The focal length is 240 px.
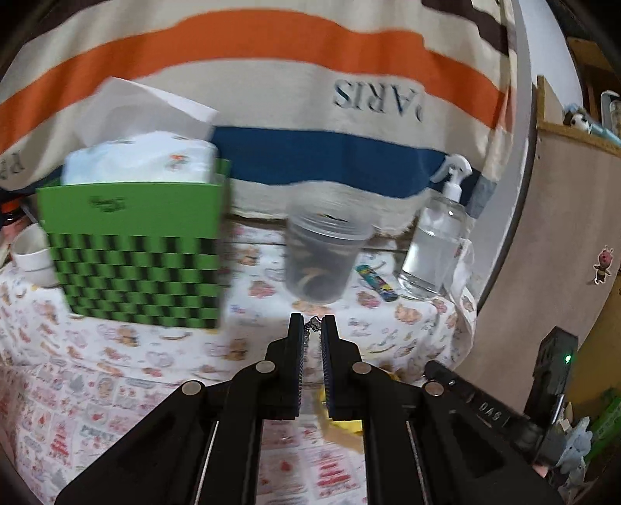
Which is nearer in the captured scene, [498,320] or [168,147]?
[168,147]

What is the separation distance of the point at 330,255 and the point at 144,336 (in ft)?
0.732

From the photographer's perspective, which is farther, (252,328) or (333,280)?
(333,280)

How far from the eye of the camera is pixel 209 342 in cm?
23.2

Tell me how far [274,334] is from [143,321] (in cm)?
13.9

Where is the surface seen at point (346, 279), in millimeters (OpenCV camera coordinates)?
(43, 23, 271)

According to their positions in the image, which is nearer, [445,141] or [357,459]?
[357,459]

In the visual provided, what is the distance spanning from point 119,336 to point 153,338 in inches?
1.81

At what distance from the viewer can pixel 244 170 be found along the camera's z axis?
252 mm

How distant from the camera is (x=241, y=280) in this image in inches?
10.72

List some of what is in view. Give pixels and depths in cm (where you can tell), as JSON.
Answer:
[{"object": "spray bottle", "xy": [436, 241], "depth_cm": 30.9}, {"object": "thin metal chain", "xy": [312, 323]}, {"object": "plastic cup", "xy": [324, 256], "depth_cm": 24.0}, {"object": "green checkered tissue box", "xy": [136, 256], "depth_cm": 14.5}]

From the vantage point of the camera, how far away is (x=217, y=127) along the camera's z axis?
21.4 centimetres

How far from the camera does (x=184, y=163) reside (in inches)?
6.06

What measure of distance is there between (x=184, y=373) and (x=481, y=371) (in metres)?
0.468

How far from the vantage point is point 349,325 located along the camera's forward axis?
0.876 feet

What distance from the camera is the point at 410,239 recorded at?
0.386 meters

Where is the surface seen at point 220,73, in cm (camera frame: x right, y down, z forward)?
(-9.0, -18.8, 17.4)

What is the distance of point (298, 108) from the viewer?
0.215 metres
